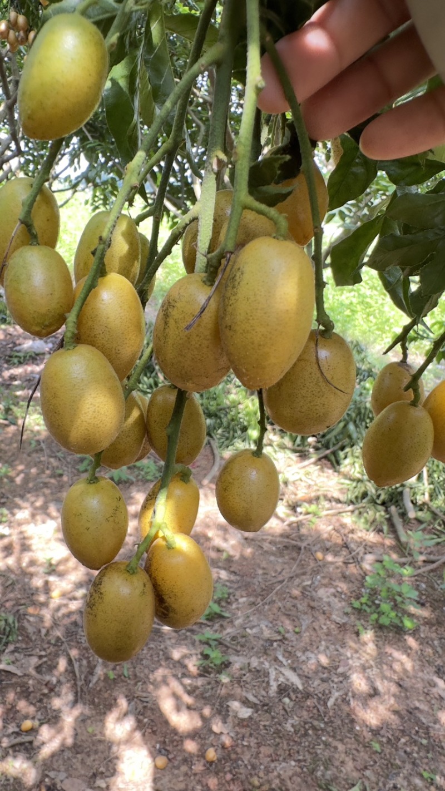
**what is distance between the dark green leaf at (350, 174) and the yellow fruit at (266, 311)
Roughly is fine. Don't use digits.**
thirteen centimetres

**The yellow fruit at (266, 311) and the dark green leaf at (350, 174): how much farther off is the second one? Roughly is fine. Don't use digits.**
eleven centimetres

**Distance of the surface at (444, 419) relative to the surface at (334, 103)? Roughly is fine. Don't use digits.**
twelve centimetres

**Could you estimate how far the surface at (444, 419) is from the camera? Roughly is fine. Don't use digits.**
thirty-three centimetres

